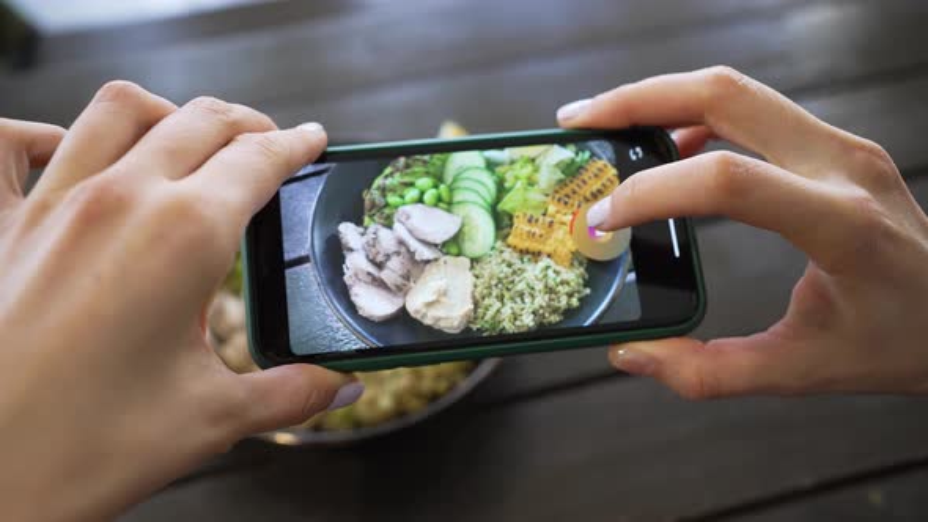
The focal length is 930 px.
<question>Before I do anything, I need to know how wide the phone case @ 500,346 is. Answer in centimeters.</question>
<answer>7.1 cm.</answer>
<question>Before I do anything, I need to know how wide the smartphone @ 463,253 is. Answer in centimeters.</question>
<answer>7.1 cm.</answer>
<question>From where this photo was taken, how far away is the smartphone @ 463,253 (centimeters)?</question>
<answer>30.4 cm.</answer>
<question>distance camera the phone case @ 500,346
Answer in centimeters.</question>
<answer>28.8 cm.</answer>
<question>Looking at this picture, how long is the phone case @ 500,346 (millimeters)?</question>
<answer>148 mm.</answer>
